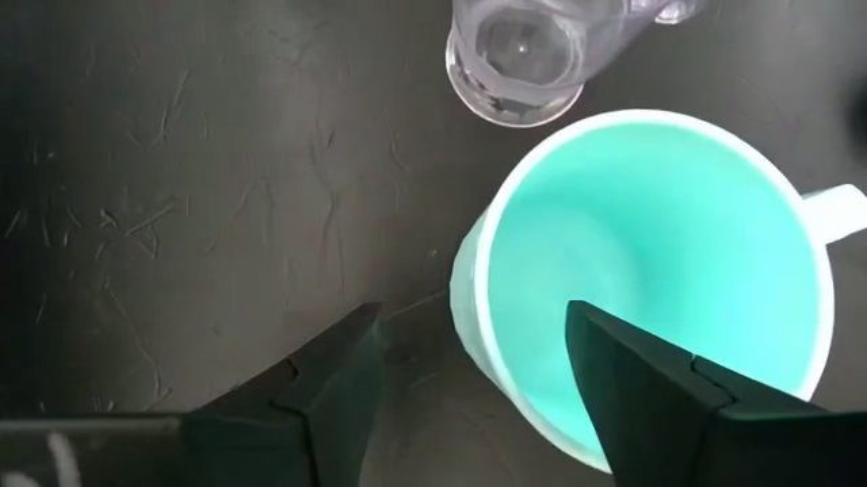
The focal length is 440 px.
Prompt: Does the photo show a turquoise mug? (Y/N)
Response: Y

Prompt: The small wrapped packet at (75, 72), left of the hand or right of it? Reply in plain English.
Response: This photo doesn't show any small wrapped packet.

